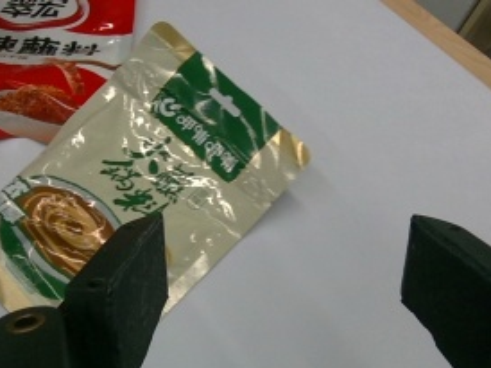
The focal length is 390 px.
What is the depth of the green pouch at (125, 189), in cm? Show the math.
Actual size ≈ 17.5 cm
Opposite edges: (0, 303), (239, 88)
Apparent size = sqrt((239 - 0)^2 + (303 - 88)^2) = 321 px
Distance from the camera = focal length * actual size / apparent size = 390 * 17.5 / 321 = 21.3 cm
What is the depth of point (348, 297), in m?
0.228
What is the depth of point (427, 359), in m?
0.217
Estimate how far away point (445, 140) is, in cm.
31.8
